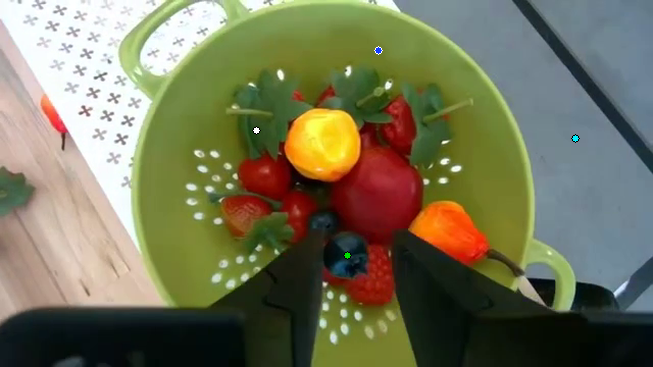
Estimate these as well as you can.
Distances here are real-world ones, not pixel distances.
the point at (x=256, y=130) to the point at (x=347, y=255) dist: 70 mm.
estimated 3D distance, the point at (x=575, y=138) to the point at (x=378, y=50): 1594 mm.
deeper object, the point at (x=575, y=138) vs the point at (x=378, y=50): The point at (x=575, y=138).
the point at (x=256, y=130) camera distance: 150 mm.
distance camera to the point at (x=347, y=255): 120 mm.
